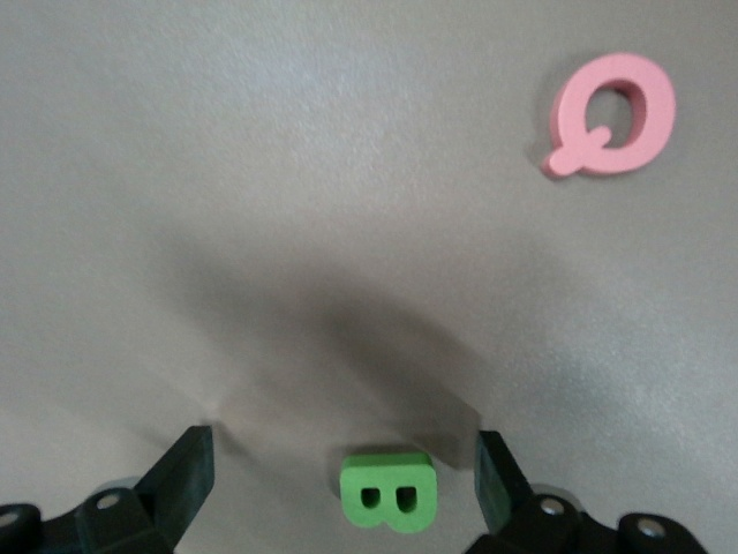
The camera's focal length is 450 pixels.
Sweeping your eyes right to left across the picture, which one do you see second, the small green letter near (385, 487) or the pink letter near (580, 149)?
the small green letter
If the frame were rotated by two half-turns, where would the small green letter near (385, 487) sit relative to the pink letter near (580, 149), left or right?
left
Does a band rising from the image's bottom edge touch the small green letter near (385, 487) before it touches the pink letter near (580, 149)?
yes
